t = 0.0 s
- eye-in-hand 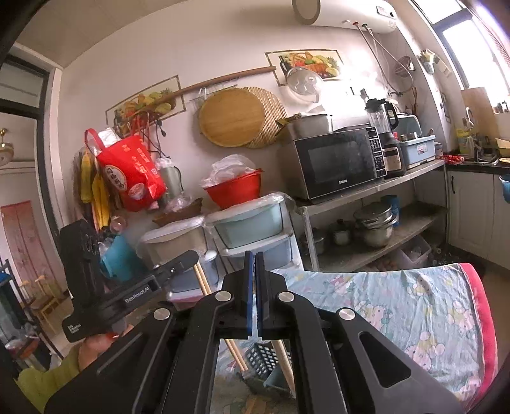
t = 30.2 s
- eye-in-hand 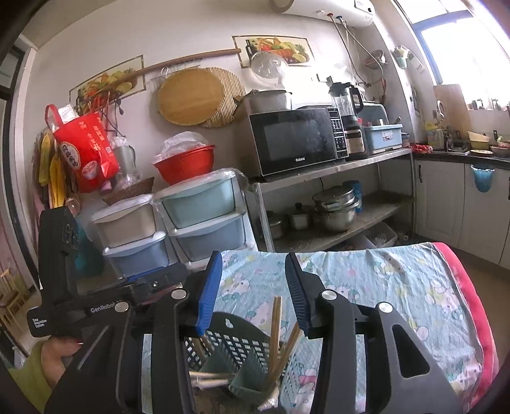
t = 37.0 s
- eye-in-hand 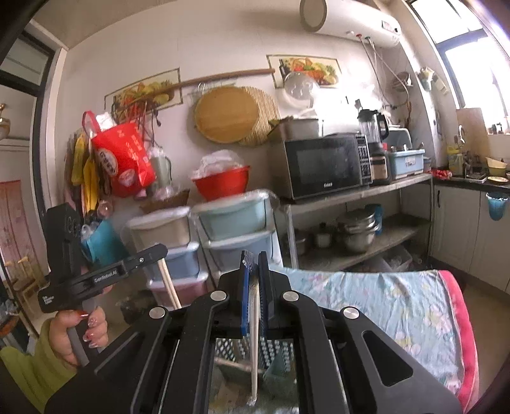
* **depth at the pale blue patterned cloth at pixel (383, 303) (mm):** 398
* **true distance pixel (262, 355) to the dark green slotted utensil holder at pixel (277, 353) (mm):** 60
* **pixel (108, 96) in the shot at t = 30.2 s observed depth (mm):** 780
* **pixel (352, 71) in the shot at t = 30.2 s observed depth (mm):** 1149
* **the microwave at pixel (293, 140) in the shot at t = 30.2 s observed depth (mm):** 774
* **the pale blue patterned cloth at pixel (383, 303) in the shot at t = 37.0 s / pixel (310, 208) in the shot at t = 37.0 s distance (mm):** 504
